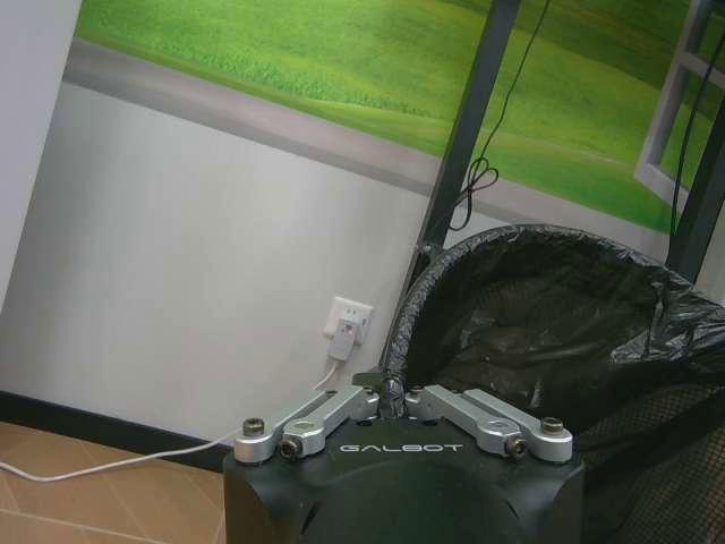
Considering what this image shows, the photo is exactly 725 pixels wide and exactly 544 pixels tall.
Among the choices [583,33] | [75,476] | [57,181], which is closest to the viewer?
[75,476]

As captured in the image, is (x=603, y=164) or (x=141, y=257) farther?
(x=603, y=164)

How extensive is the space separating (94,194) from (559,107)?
978 mm

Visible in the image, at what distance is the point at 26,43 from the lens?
1.782 feet

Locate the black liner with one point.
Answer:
(568, 307)

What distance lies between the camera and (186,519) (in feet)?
2.574

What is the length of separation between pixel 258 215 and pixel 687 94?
38.27 inches

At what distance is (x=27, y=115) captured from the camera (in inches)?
22.91

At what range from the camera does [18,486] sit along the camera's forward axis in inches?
29.28

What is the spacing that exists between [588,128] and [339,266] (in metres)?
0.619

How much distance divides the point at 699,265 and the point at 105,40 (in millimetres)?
1250

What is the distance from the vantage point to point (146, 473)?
875 millimetres

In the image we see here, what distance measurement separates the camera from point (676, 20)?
0.956 m

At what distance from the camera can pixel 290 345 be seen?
0.945 m

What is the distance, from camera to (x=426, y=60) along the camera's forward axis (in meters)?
0.914

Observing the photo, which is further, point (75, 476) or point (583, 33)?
point (583, 33)

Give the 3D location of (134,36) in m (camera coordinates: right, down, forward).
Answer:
(-0.446, -0.468, 0.856)

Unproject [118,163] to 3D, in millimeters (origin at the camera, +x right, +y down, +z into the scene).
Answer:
(-488, -227, 878)
